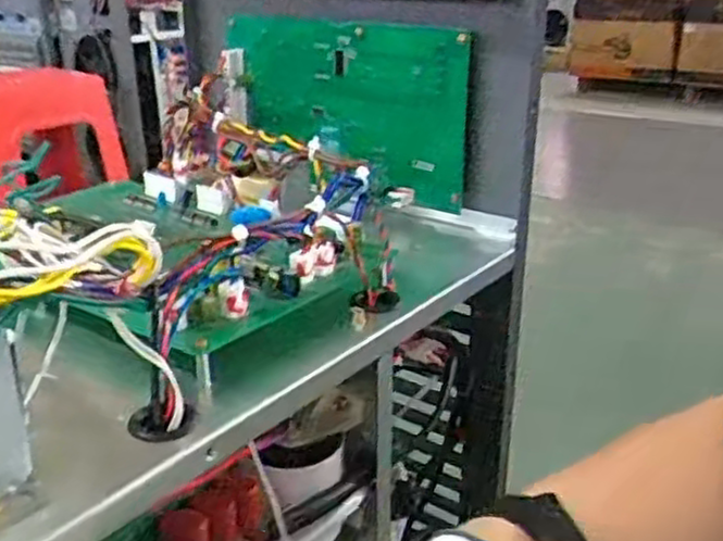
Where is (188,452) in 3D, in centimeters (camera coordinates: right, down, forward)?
(-7.2, 7.6, 32.7)

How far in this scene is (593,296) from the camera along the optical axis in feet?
6.086

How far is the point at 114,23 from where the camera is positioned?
79.91 inches

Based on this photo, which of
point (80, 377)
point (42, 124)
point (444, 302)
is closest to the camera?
point (80, 377)

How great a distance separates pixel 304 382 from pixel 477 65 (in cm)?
27.5

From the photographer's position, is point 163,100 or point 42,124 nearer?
point 42,124

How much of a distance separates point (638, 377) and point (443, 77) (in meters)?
1.689

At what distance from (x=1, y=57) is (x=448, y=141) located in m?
2.278

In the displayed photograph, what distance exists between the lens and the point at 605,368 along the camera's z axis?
79.98 inches

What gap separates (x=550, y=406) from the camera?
6.974ft

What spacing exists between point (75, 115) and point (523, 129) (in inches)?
53.73

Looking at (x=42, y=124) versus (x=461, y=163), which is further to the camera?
(x=42, y=124)

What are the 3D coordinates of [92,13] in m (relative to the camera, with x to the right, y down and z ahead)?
(-0.691, -0.662, 2.018)

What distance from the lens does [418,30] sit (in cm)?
54.3

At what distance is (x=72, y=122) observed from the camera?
65.45 inches

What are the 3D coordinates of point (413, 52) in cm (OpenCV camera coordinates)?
(3.7, -15.3, 55.3)

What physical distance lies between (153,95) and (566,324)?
50.65 inches

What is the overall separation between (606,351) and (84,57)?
161.6 centimetres

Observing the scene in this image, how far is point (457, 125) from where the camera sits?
1.807ft

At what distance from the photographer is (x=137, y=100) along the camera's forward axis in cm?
222.5

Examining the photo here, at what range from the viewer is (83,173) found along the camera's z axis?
1.754 metres

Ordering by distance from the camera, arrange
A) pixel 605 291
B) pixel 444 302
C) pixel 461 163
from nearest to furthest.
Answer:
pixel 444 302 < pixel 461 163 < pixel 605 291

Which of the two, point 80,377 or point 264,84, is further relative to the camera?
point 264,84
